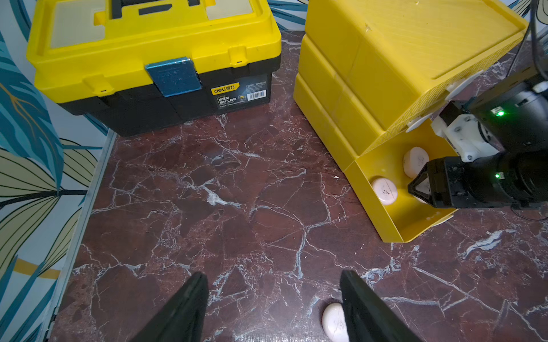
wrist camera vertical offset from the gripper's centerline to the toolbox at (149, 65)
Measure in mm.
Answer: up: 89
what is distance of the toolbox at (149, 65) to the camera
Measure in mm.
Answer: 277
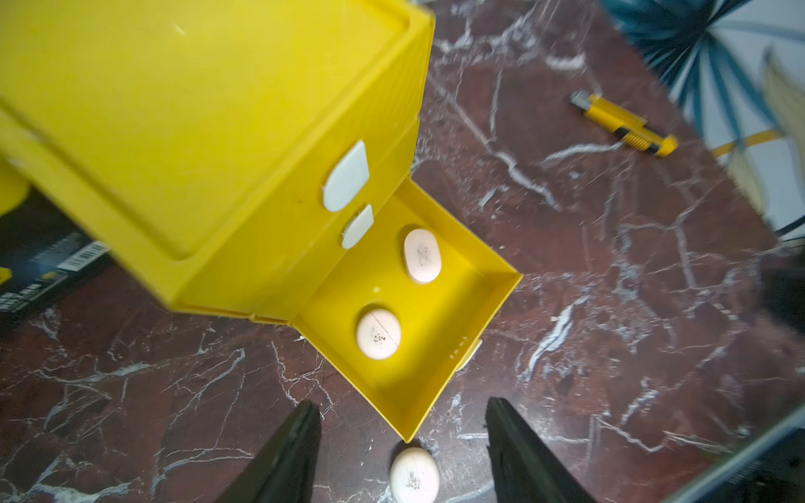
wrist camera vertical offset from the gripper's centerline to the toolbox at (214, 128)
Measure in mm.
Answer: up: 76
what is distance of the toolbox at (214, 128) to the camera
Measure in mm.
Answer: 133
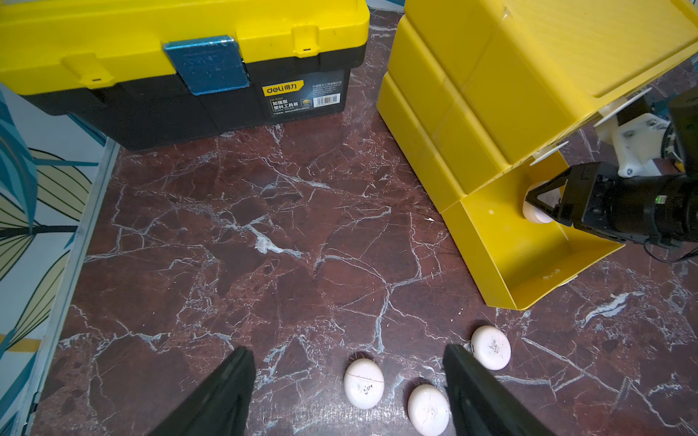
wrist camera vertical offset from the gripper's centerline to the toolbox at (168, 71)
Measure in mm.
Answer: up: 99
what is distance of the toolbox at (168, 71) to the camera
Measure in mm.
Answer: 246
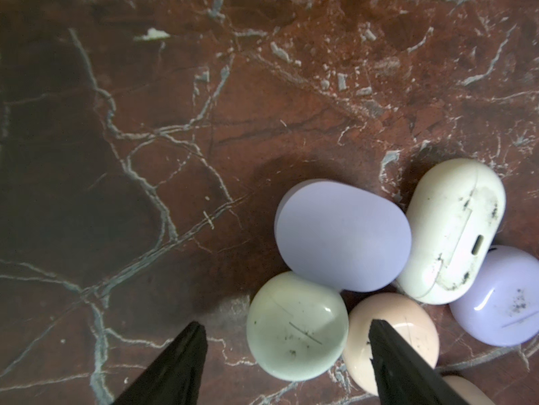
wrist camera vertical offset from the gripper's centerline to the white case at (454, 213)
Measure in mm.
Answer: up: 39
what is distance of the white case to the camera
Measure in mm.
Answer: 99
